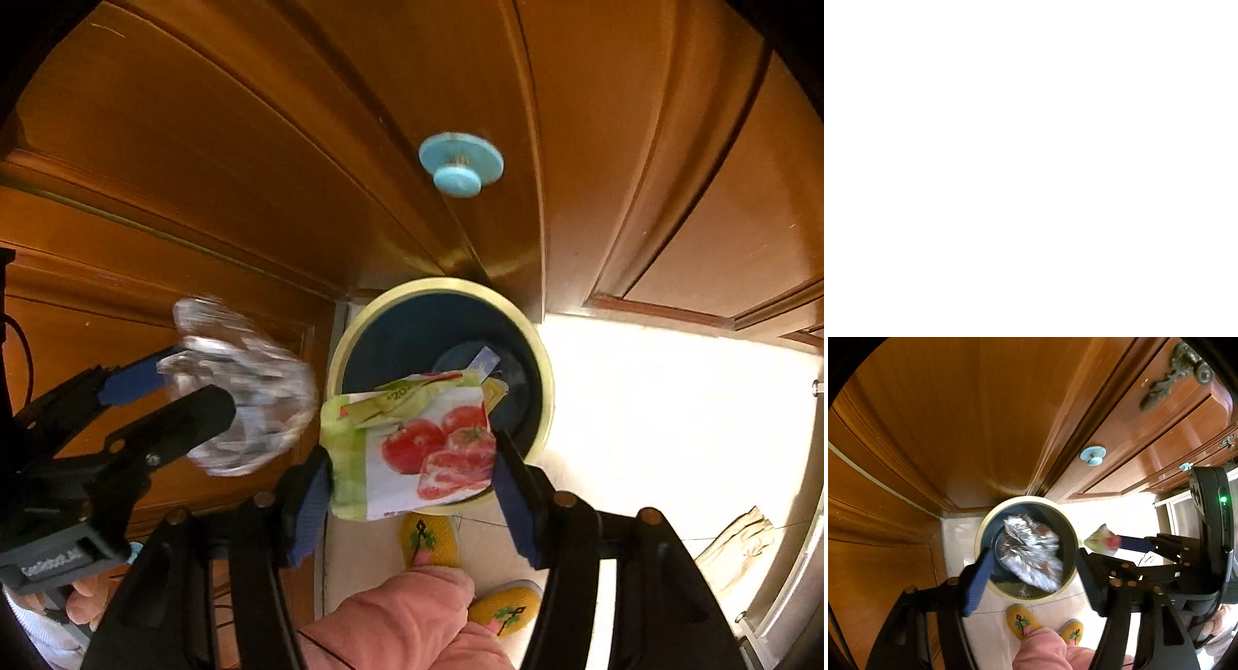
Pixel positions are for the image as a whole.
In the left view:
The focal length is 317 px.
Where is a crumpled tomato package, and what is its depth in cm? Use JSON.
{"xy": [427, 453], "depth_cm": 11.2}
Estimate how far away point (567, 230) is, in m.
0.183
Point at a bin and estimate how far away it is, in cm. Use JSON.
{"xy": [442, 283], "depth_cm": 31.1}
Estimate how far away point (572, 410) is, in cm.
45.5
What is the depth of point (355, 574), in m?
0.574
